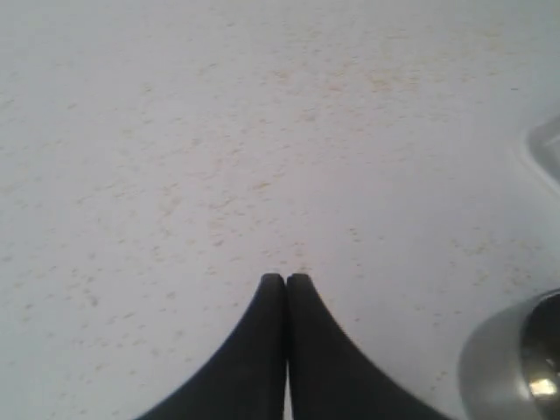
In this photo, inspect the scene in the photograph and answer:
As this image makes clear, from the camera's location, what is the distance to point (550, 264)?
10.37 inches

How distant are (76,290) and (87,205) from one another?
0.059m

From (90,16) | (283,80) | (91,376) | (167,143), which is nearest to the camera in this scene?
(91,376)

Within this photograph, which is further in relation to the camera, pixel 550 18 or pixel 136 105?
pixel 550 18

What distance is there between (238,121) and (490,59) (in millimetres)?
218

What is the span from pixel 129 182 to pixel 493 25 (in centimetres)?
33.7

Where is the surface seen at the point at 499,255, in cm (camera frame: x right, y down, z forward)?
(13.5, 4.0, 26.6)

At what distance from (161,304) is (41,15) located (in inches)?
12.04

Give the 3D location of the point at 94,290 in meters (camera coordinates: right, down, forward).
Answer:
(-0.109, 0.059, 0.256)

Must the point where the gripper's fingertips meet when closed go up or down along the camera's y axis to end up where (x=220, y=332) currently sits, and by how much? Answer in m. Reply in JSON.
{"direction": "down", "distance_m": 0.048}

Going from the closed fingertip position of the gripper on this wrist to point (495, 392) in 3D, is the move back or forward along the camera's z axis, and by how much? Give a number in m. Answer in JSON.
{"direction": "forward", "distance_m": 0.060}

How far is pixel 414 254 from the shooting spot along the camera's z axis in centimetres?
26.8

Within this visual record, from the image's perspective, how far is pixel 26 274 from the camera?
0.858 feet

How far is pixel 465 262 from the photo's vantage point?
26.4 centimetres

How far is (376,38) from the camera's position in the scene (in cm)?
37.6

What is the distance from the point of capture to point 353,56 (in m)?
0.364

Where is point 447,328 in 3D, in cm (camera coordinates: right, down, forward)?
(9.5, 7.8, 24.4)

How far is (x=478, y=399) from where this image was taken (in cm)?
19.4

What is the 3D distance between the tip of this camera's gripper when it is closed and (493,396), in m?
0.120

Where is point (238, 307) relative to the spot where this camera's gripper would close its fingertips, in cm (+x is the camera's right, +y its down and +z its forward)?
(-2.5, 3.6, 13.1)

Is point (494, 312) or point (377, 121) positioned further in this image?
point (377, 121)

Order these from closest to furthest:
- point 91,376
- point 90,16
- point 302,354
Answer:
point 302,354 < point 91,376 < point 90,16

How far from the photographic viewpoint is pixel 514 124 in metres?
0.323

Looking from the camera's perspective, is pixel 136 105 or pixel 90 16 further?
pixel 90 16

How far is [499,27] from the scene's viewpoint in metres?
0.387

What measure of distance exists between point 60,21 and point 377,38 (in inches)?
11.13

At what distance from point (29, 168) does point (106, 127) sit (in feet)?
0.193
